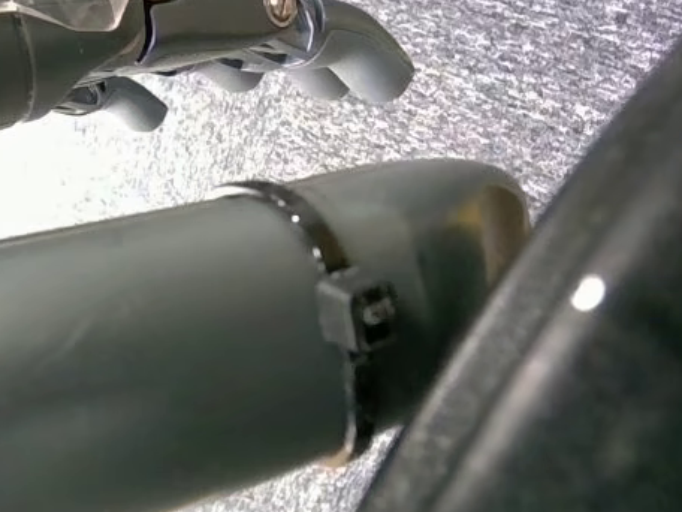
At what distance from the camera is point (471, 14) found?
0.69 metres

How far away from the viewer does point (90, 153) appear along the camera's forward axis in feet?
3.78

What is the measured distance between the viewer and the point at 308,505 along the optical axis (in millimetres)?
847

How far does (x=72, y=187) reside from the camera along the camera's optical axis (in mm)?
1192

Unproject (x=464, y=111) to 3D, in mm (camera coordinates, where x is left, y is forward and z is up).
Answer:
(-123, 697, 149)

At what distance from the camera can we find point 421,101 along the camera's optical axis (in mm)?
727

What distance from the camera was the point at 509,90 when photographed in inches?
26.25

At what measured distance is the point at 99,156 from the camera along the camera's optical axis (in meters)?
1.13

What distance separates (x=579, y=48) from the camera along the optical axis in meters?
0.63

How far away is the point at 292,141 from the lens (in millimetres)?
841

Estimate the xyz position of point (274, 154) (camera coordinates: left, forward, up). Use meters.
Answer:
(0.091, 0.862, 0.135)
